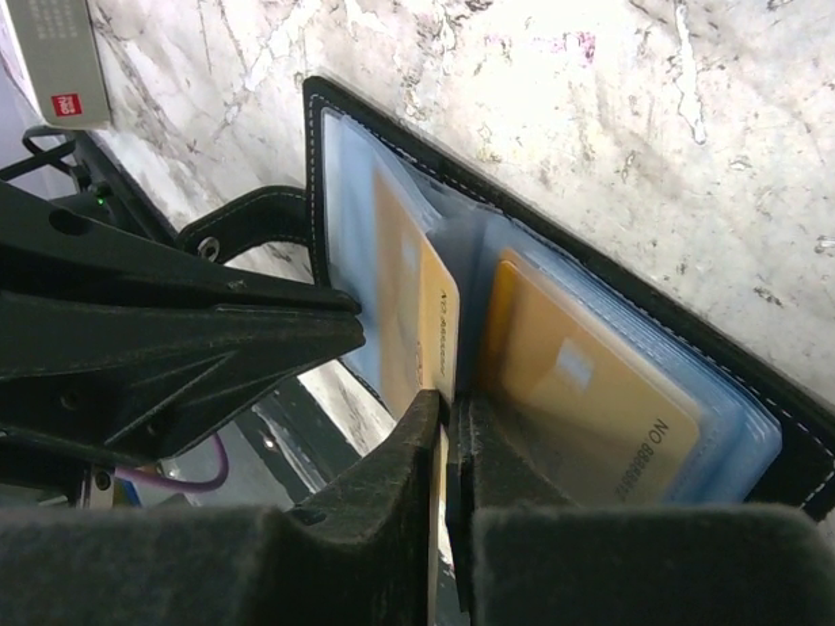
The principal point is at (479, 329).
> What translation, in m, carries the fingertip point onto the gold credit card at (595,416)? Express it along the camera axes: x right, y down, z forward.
0.030, -0.001, -0.031
